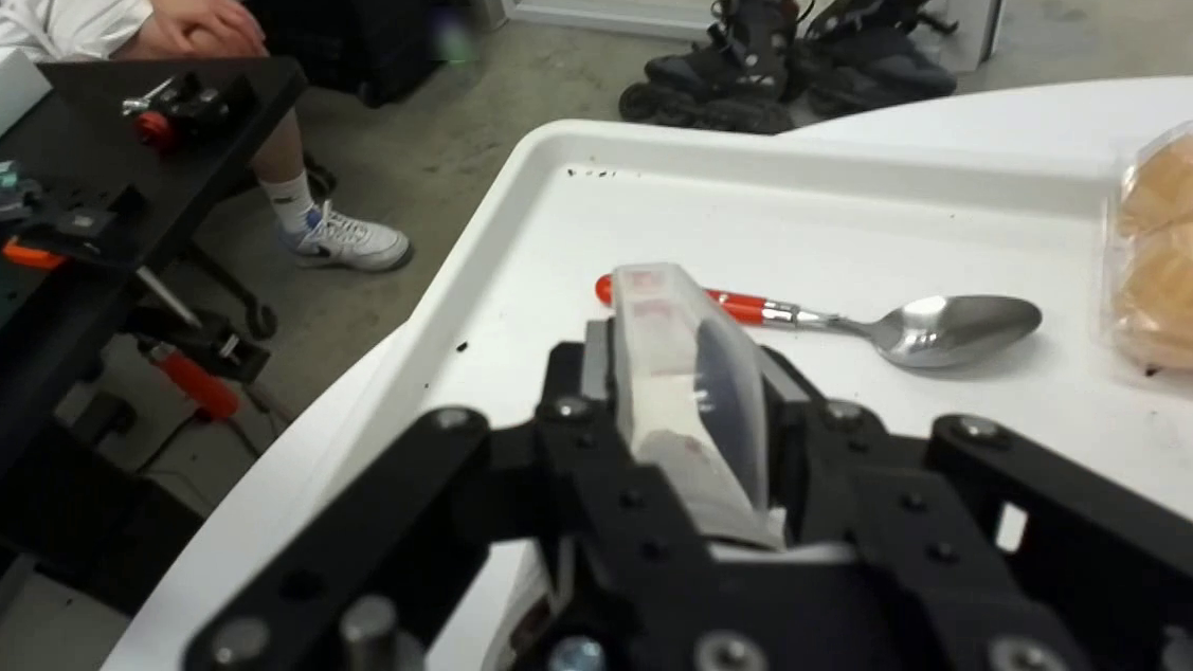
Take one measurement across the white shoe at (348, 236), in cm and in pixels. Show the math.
True span ≈ 27.9 cm
Edge pixels: (279, 231), (407, 241)
Span in the image = √((407 − 279)² + (241 − 231)²) = 128 px
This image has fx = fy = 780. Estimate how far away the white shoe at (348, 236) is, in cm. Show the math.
Depth = focal length × true span / span in the image = 780 × 27.9 / 128 = 170.0 cm
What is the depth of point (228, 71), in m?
0.535
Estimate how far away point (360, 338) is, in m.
1.613
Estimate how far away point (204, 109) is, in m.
0.482
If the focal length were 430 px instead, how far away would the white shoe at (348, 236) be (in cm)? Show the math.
Depth = focal length × true span / span in the image = 430 × 27.9 / 128 = 93.7 cm
